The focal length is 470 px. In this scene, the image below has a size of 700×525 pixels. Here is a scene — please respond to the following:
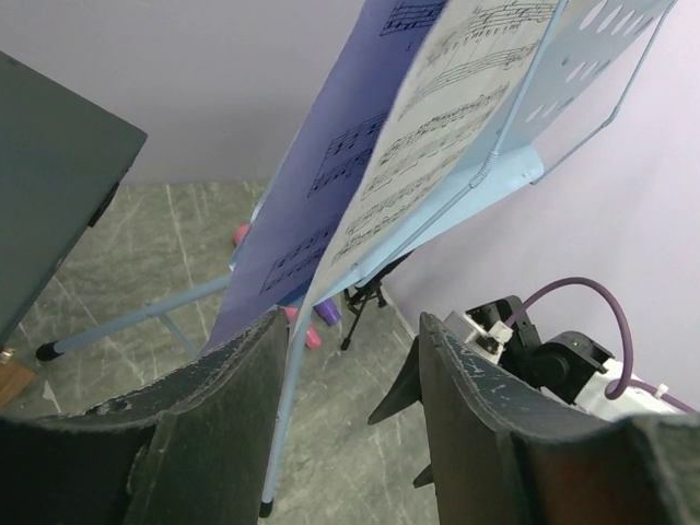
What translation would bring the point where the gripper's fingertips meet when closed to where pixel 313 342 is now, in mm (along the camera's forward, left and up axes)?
(619, 59, -112)

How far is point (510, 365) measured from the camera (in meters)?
0.555

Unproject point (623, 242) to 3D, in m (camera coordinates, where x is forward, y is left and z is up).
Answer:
(0.722, -0.432, 0.032)

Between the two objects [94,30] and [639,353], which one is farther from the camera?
[639,353]

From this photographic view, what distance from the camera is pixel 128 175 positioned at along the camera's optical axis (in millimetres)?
752

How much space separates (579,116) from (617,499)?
0.817 m

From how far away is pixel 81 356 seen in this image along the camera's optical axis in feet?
1.873

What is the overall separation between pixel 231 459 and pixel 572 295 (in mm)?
801

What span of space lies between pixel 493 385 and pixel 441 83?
12.3cm

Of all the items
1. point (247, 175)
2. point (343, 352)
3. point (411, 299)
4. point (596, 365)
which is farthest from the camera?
point (411, 299)

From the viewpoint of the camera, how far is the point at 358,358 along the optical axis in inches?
32.42

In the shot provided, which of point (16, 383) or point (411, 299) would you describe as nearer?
point (16, 383)

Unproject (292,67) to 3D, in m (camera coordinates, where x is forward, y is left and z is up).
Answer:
(0.757, 0.091, 0.311)

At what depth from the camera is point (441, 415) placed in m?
0.096

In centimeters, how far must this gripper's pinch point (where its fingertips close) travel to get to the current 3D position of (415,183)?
11.7

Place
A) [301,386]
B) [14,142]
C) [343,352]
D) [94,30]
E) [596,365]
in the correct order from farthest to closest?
[343,352], [301,386], [94,30], [596,365], [14,142]

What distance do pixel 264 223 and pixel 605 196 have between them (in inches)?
27.48

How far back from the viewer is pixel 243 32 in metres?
0.653

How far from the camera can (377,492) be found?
68.3cm

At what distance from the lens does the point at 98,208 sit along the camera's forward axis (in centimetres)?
33.1

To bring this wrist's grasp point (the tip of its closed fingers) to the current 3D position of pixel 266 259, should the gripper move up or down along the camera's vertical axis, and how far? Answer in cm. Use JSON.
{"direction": "up", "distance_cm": 2.0}

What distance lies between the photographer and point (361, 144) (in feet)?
0.611

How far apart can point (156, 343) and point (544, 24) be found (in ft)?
1.914

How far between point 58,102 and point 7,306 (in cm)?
18.0

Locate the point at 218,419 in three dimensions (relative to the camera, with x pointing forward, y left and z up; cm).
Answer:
(8.3, 2.3, -2.7)

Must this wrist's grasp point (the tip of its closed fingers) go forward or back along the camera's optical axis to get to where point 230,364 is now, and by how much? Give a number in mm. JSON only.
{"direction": "back", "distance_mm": 52}

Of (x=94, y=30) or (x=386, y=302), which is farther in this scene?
(x=386, y=302)
